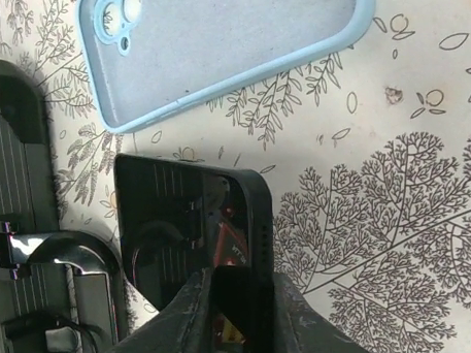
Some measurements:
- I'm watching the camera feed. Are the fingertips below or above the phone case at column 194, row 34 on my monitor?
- The fingertips appear below the phone case at column 194, row 34 in the image.
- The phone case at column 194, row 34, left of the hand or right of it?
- Hmm, left.
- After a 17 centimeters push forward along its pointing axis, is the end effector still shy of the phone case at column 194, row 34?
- No.
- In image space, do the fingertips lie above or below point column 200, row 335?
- The fingertips appear above point column 200, row 335 in the picture.
